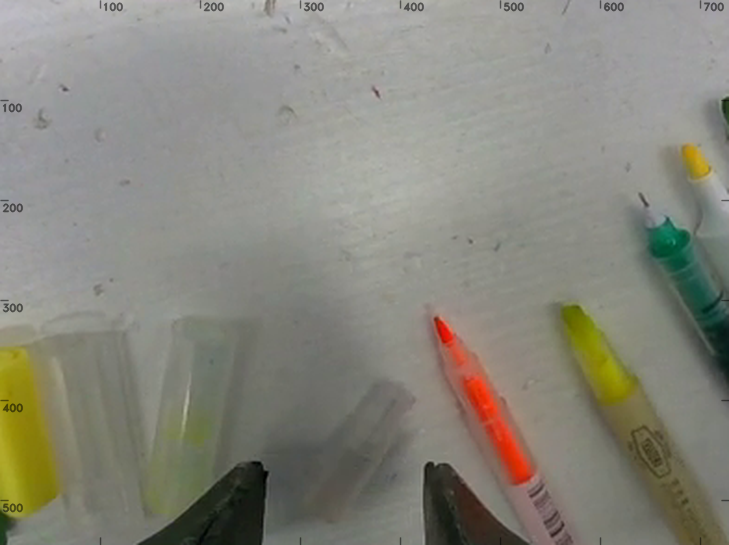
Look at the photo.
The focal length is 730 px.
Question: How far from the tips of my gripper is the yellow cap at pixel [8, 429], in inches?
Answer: 2.6 inches

